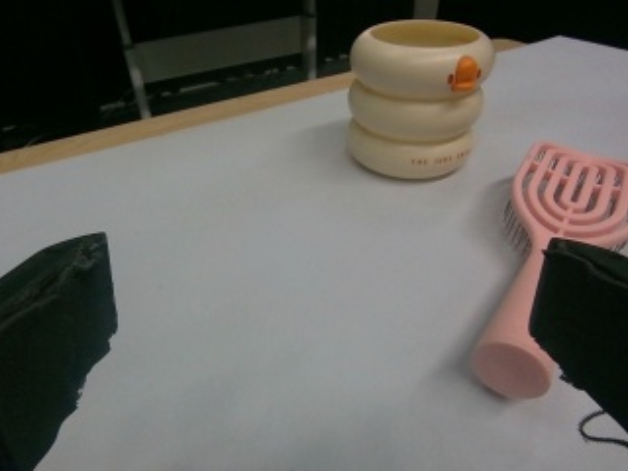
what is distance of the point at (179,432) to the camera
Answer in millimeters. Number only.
184
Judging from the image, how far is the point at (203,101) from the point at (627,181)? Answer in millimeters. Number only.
1941
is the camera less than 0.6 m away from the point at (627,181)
yes
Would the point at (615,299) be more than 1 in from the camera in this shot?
yes
